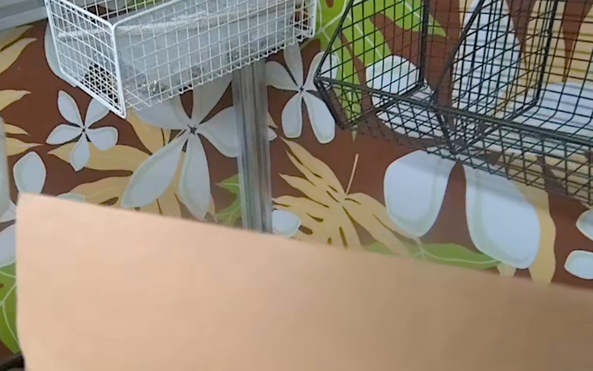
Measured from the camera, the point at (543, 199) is 574 mm away.
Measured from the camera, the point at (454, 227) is 654 mm away.
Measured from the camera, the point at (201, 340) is 102 mm away.
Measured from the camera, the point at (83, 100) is 629 mm away.
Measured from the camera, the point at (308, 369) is 98 mm away.
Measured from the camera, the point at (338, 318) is 96 mm away.
